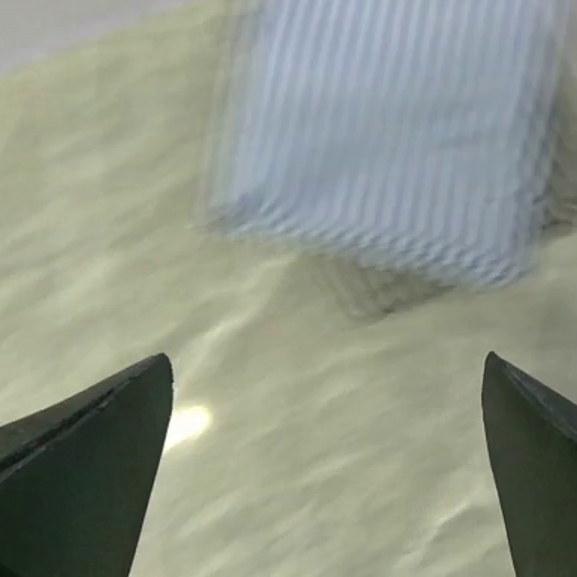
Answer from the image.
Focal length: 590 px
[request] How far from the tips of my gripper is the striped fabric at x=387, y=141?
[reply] 0.262 m.
